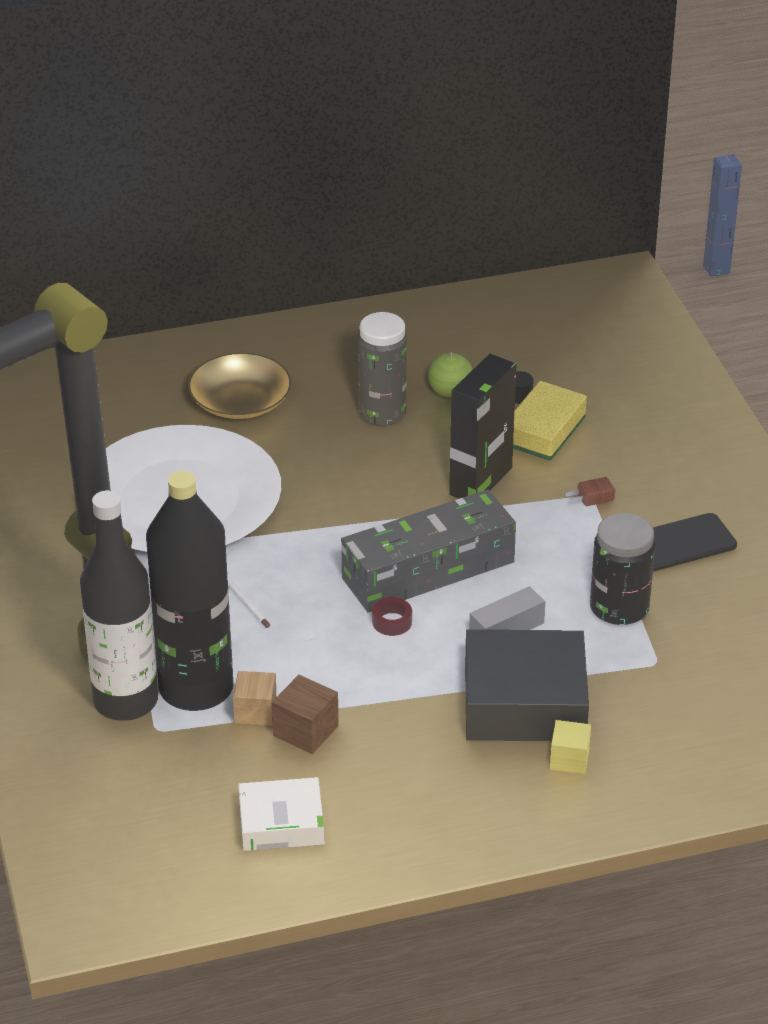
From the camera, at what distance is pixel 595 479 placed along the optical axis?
10.194ft

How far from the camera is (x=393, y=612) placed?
2944 millimetres

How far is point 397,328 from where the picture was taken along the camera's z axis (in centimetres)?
314.5

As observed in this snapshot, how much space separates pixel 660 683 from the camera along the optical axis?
112.28 inches

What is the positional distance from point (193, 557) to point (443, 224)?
918mm

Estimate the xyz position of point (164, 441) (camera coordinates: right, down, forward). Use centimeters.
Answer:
(-28.7, -9.2, 318.0)

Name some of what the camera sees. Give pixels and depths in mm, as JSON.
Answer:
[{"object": "bowl", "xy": [239, 385], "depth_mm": 3288}, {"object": "sponge", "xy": [547, 419], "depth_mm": 3178}]

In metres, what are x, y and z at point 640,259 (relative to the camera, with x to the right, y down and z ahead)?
(0.372, -0.366, 3.525)

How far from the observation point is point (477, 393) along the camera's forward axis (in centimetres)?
300.0

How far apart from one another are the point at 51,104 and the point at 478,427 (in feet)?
2.279

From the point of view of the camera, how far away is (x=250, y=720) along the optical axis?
9.170ft

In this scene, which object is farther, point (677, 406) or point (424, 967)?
point (424, 967)

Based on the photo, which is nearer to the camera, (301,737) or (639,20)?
(301,737)

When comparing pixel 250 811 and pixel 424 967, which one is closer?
pixel 250 811

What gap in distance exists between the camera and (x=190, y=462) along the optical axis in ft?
10.370

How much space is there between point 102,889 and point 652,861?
0.601m

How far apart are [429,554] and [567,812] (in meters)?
0.398

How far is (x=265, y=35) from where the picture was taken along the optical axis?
10.318ft
